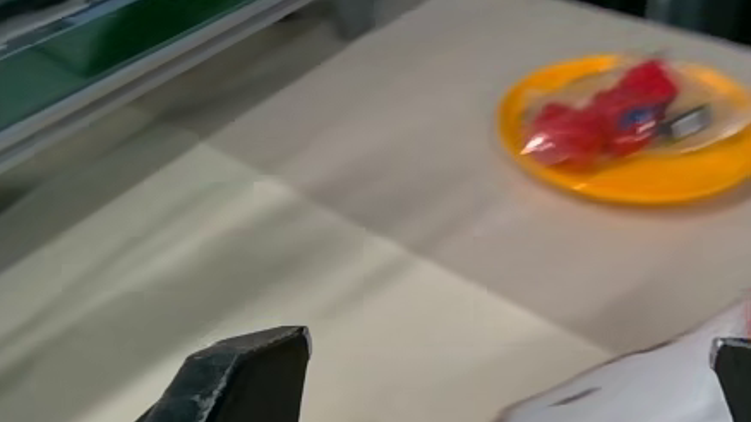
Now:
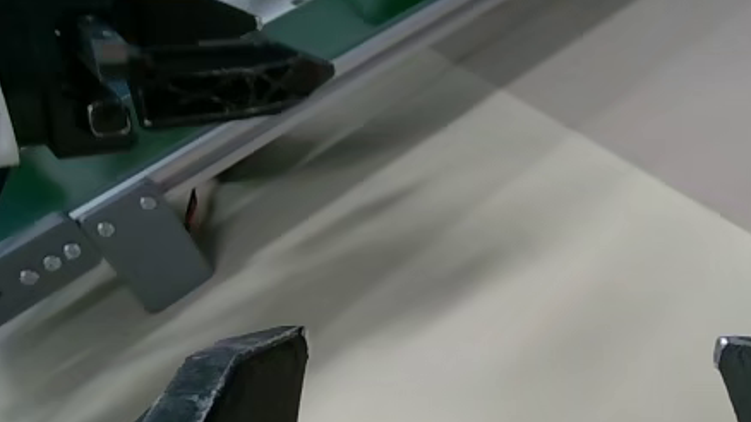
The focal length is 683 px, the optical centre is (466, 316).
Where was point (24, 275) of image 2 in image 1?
out of view
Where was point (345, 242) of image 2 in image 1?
[57, 284]
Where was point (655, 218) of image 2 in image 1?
[333, 243]
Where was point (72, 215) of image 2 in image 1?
out of view
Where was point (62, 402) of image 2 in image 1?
out of view
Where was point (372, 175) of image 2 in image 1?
[81, 223]
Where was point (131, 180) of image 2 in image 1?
out of view
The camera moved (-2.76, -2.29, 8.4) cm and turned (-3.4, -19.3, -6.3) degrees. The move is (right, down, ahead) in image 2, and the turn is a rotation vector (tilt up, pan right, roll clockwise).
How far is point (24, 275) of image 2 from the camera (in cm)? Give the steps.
Same point in image 1: out of view, so can't triangulate
Depth by eye: about 30.0 cm
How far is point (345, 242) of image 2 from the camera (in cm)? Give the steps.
Same point in image 1: (57, 284)
Lens distortion: small
Corrected for the turn = (57, 284) rotated by (3.4, 19.3, 6.3) degrees = (331, 222)
Disparity in y = 222 - 242 = -20 px
Pixels from centre = 222 - 316 = -94 px
Depth = (focal length * move down - pixels from centre * move ahead) / disparity = (683 * (-2.29) - (-94) * 8.4) / (-20) = (-1564.07 - (-789.6)) / (-20) = -774.47 / (-20) = 38.7 cm
